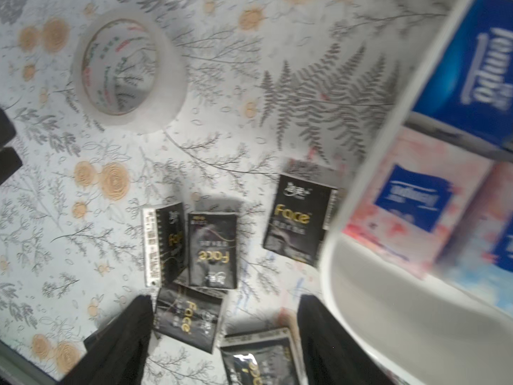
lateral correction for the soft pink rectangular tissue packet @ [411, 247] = Right
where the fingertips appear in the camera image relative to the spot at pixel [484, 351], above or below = Above
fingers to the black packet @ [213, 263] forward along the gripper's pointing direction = 93 millimeters
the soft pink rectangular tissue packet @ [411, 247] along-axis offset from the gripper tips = 45 millimeters
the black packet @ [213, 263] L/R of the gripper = Left
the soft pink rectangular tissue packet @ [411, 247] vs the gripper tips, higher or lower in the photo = Higher
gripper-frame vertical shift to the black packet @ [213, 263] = Down 74 millimeters
